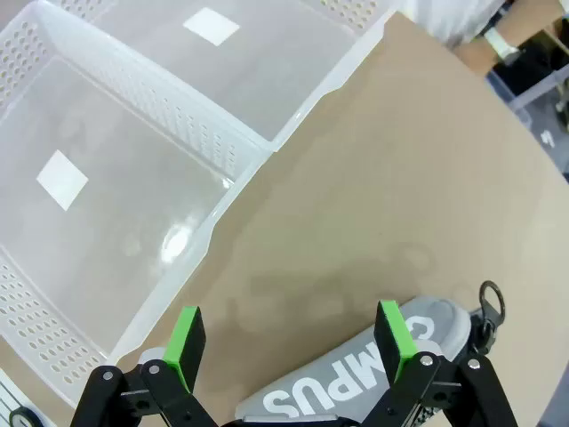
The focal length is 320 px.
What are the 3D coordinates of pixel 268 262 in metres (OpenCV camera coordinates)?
(-0.013, 0.034, 0.262)

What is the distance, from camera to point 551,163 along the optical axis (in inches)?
13.36

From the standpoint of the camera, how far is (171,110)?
0.737 feet

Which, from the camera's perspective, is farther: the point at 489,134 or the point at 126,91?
the point at 489,134

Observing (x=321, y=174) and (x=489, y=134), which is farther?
(x=489, y=134)

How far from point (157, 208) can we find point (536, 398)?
509mm

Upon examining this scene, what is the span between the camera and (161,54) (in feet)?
0.90

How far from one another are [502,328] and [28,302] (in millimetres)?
469

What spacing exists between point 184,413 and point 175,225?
19.5 centimetres

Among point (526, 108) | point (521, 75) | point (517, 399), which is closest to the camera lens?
point (517, 399)

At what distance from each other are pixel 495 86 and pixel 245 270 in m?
1.80

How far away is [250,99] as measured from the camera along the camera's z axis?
0.28 m

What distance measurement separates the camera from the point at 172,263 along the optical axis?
249 millimetres

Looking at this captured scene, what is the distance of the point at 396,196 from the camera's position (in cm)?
28.8

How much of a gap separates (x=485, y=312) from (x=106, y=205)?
0.33m

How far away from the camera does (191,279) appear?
250mm

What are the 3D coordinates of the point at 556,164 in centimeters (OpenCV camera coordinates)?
(161.1, -33.3, 140.8)

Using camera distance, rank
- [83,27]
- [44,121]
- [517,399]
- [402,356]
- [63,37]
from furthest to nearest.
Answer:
[517,399]
[44,121]
[63,37]
[83,27]
[402,356]

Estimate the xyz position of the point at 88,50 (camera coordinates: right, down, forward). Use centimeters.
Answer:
(-17.1, -14.8, 21.7)

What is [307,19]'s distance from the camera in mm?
302

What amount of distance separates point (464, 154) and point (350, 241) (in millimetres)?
168

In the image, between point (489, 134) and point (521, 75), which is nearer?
point (489, 134)

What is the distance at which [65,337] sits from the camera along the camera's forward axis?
8.17 inches
